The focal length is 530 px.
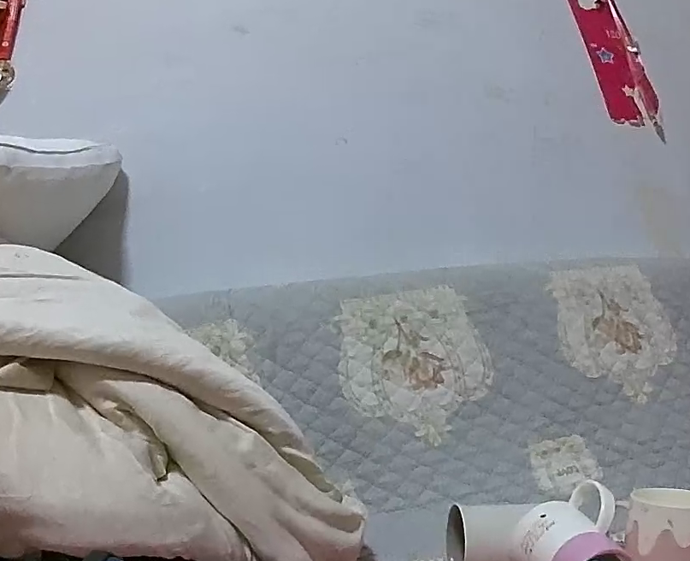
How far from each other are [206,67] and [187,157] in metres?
0.18

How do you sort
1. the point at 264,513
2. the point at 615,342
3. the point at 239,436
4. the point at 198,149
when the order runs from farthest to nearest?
the point at 198,149, the point at 615,342, the point at 239,436, the point at 264,513

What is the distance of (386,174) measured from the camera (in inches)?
31.50

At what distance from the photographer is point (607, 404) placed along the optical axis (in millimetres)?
611

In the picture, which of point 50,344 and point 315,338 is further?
point 315,338

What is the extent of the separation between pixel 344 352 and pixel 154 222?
376mm

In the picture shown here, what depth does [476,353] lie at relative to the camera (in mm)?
651

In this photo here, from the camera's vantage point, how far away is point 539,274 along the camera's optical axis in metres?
0.70

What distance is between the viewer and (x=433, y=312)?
2.218 ft

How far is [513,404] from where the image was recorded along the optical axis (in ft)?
2.03

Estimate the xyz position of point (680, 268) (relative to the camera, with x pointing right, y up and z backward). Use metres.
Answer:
(0.515, 0.046, -0.702)

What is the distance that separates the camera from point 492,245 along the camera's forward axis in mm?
775

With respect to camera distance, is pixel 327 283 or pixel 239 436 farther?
pixel 327 283

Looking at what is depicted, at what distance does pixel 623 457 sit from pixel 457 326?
0.905 ft

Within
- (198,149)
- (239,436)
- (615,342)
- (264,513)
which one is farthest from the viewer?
(198,149)

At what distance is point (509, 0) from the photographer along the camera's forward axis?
88.5cm

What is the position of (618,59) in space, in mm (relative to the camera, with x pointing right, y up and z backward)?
(515, 461, -865)

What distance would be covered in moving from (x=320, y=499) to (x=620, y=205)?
69.6cm

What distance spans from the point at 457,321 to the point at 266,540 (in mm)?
403

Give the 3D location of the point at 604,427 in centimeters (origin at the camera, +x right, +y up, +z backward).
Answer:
(33.3, -17.3, -59.6)

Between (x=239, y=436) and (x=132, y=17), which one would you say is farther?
(x=132, y=17)

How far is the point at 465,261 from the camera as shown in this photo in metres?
0.77

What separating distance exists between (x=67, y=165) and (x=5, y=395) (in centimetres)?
41.1
